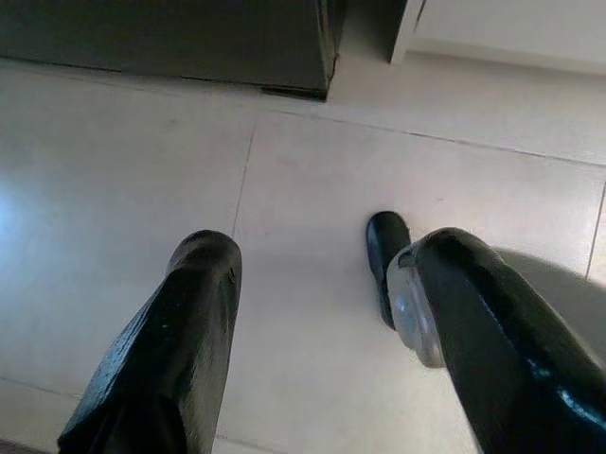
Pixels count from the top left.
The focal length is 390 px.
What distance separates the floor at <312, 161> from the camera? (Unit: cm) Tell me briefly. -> The depth of the floor at <312, 161> is 63.2 cm.
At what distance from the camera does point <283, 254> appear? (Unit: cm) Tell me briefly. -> Point <283, 254> appears at a camera distance of 64.2 cm.
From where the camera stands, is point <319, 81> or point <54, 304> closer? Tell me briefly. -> For point <319, 81> versus point <54, 304>, closer to the camera is point <319, 81>.
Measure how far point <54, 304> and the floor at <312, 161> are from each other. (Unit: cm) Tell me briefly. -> Between point <54, 304> and the floor at <312, 161>, the distance is 52.5 cm.
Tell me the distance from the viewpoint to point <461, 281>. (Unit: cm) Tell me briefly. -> The depth of point <461, 281> is 7.9 cm.
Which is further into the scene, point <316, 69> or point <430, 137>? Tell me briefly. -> When point <316, 69> and point <430, 137> are compared by camera distance, the farther is point <430, 137>.
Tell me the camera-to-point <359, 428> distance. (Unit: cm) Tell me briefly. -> The z-distance from the camera to point <359, 428> is 62.1 cm.
